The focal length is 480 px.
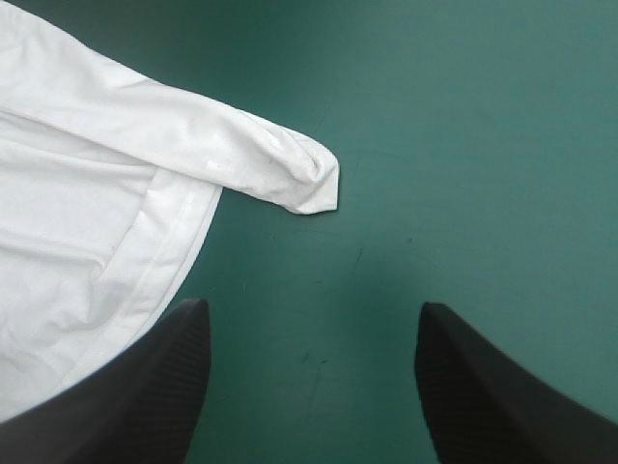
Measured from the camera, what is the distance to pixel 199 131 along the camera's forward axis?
1.203ft

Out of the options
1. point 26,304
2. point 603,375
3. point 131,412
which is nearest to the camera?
point 131,412

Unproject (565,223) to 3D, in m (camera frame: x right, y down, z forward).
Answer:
(0.177, 0.010, 0.330)

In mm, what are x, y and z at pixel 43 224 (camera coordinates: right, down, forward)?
(-210, 12, 384)

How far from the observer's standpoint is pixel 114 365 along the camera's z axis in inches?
3.41

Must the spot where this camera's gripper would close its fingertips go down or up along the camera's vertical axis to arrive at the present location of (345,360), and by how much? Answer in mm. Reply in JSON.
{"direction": "down", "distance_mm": 74}

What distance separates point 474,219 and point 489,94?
9.3 centimetres

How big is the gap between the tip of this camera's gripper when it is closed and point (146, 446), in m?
0.051

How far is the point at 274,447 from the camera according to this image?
1.105 ft

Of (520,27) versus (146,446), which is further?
(520,27)

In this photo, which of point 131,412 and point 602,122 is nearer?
point 131,412

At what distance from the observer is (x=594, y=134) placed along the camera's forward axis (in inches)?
13.20

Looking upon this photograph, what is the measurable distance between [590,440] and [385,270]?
278 mm

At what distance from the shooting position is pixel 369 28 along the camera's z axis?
0.369 m

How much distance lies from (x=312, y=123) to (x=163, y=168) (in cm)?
12.2

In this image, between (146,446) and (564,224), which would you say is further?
(564,224)

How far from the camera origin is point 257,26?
383mm

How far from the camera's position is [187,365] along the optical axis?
10.3 cm

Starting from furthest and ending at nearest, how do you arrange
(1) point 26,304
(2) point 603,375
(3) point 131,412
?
(1) point 26,304 > (2) point 603,375 > (3) point 131,412

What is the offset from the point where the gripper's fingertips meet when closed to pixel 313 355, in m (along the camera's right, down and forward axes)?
(0.003, 0.072, 0.219)

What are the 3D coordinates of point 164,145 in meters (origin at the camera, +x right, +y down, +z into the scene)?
(-0.113, -0.051, 0.379)

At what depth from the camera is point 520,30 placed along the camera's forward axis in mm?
352

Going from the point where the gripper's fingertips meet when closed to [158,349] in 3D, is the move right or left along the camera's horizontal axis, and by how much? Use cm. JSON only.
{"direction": "left", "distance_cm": 3.0}

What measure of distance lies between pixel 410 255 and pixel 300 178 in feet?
0.315

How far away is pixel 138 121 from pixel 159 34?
0.075m

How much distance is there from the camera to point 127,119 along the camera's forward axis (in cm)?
38.6

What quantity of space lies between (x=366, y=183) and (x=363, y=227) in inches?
1.31
